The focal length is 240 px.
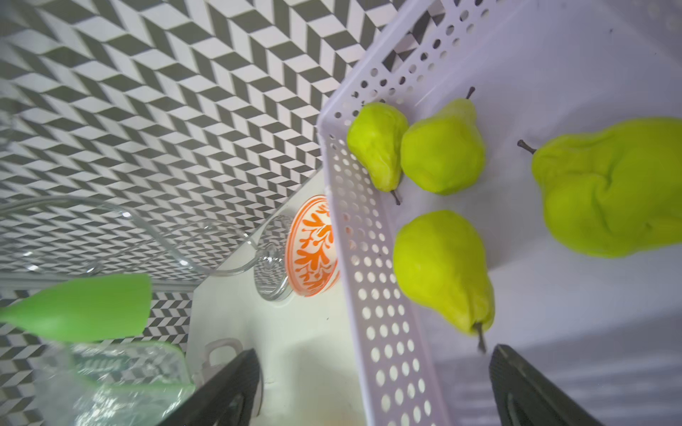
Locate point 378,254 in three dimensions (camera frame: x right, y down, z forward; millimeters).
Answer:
(25, 30, 234)

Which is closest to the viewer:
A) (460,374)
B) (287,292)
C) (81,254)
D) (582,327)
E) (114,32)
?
(582,327)

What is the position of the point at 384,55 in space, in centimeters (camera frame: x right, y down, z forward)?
(3.0, -14.8, 22.9)

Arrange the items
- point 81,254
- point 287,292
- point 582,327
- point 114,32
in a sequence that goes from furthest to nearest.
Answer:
point 81,254 → point 287,292 → point 114,32 → point 582,327

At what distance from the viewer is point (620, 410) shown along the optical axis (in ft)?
0.423

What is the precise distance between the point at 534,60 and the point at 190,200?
0.537 m

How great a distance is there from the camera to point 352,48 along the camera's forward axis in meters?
0.268

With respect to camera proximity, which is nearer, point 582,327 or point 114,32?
point 582,327

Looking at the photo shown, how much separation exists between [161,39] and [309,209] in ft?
0.733

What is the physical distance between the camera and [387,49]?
225 mm

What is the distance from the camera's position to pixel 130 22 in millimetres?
229

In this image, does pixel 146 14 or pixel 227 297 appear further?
pixel 227 297

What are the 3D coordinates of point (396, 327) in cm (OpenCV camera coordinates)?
(3.6, 8.5, 20.4)

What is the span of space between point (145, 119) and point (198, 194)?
0.503ft

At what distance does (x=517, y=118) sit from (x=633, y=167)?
9.8cm

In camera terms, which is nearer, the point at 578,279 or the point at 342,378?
the point at 578,279

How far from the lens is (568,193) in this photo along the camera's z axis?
132mm

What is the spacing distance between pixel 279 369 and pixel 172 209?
357mm

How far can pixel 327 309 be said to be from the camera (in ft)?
1.016

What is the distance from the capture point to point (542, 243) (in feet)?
0.544

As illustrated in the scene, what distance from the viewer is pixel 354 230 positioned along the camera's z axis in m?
0.224

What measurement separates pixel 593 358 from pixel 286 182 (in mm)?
438

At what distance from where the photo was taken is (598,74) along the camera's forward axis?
160mm
